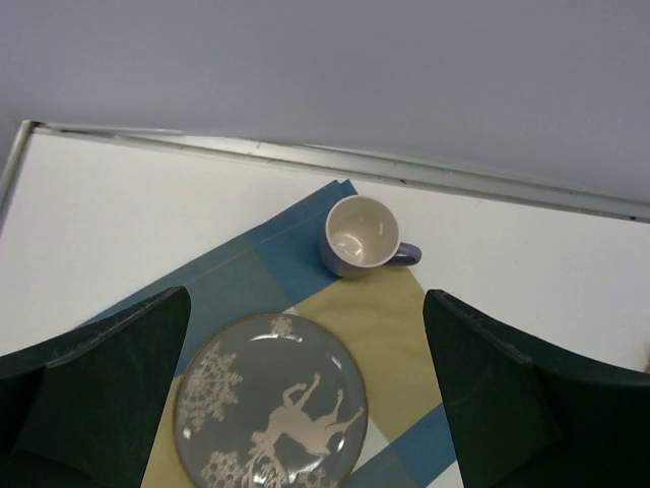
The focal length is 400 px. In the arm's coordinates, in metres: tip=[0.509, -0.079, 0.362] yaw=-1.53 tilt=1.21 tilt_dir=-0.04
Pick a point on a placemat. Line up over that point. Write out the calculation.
Placemat: pixel (267, 271)
Going straight down, the gripper lands at: (259, 353)
Gap right in the image ~ 0.005 m
Gap up in the image ~ 0.098 m
Image right, in the arm's axes = (cos(yaw), sin(yaw)) = (cos(-1.53), sin(-1.53)) = (0.041, -0.999)
Image up, in the arm's axes = (-sin(yaw), cos(yaw)) = (0.999, 0.041)
Move = gap right * image right + gap up * image up = 0.005 * (0.041, -0.999) + 0.098 * (0.999, 0.041) = (0.098, -0.001) m
New position = tip + move = (0.509, -0.079) + (0.098, -0.001) = (0.607, -0.080) m
Distance to move = sqrt(0.098**2 + (-0.001)**2) = 0.098 m
Lined up to begin with (within 0.02 m)? 0.098 >= 0.02, so no
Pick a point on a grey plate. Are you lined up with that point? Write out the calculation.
Grey plate: pixel (271, 411)
Going straight down, the gripper lands at: (259, 353)
Gap right in the image ~ 0.016 m
Gap up in the image ~ -0.063 m
Image right, in the arm's axes = (cos(yaw), sin(yaw)) = (cos(-1.53), sin(-1.53)) = (0.041, -0.999)
Image up, in the arm's axes = (-sin(yaw), cos(yaw)) = (0.999, 0.041)
Move = gap right * image right + gap up * image up = 0.016 * (0.041, -0.999) + (-0.063) * (0.999, 0.041) = (-0.062, -0.019) m
New position = tip + move = (0.509, -0.079) + (-0.062, -0.019) = (0.447, -0.098) m
Distance to move = sqrt((-0.062)**2 + (-0.019)**2) = 0.065 m
Lined up (within 0.02 m)? 0.065 >= 0.02, so no
